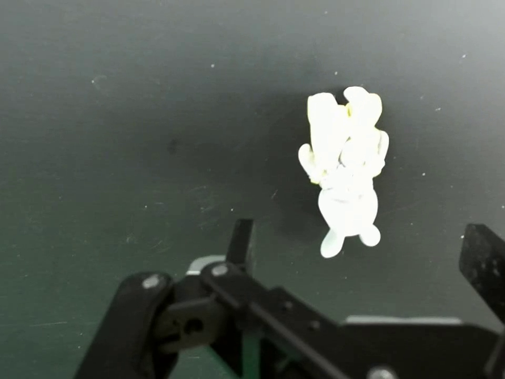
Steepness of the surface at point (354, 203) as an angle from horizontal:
9°
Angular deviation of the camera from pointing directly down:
28°
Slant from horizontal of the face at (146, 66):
0°
